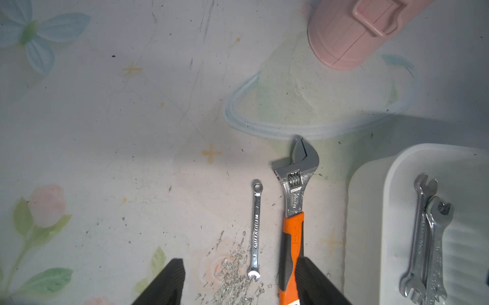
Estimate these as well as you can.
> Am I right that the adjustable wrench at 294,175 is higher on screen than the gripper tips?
yes
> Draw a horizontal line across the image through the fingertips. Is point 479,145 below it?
no
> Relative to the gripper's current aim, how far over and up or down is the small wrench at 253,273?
right: 1.7 centimeters and down: 12.0 centimeters
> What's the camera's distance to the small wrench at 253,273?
20.7 centimeters
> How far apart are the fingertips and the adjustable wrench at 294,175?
13.5 centimeters
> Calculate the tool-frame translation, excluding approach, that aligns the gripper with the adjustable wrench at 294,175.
right: 6.6 centimeters and down: 2.0 centimeters
